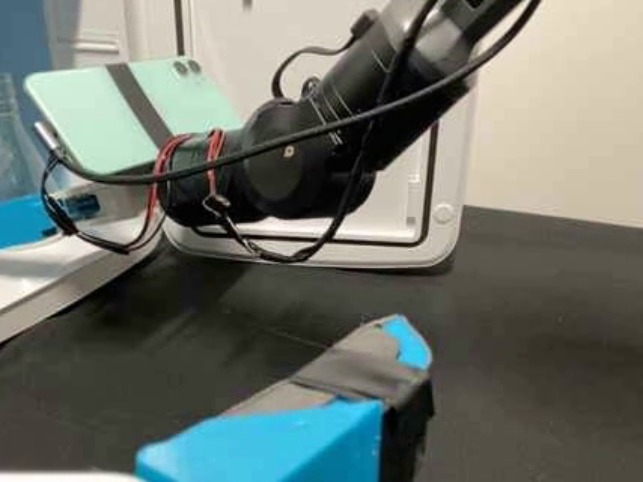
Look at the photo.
In camera coordinates, the surface at x=612, y=414 has a depth of 42.2 cm.
Looking through the camera, the surface at x=497, y=125 is about 74.7 cm away.
Along the camera's viewing axis, the surface at x=631, y=176 is 71.6 cm out.
From where the picture was taken, the surface at x=588, y=323 is about 53.0 cm away.
By my estimate, the surface at x=95, y=332 is 49.6 cm from the camera.
The depth at the surface at x=550, y=425 is 40.9 cm.
